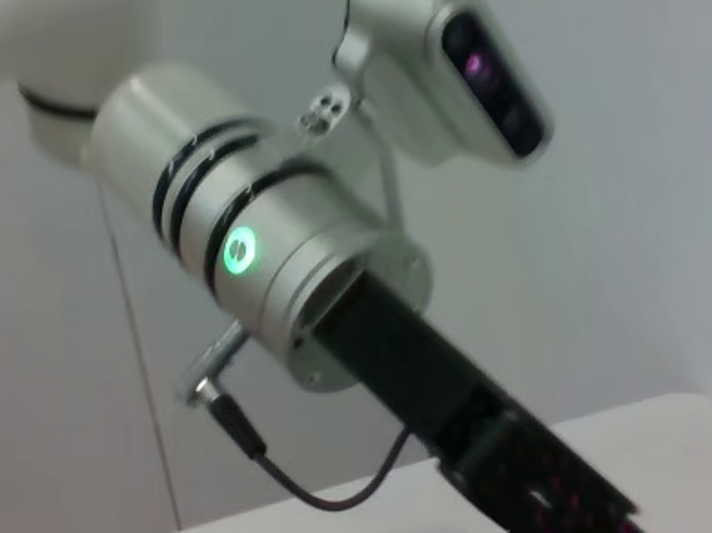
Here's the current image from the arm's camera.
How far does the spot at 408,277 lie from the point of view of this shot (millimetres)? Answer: 344
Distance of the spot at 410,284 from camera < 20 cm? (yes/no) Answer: no
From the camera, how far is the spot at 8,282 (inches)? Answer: 58.3
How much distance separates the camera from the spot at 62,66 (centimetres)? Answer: 40.6
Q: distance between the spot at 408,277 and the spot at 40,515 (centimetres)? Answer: 135.4
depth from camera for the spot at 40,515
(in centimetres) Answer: 157.2
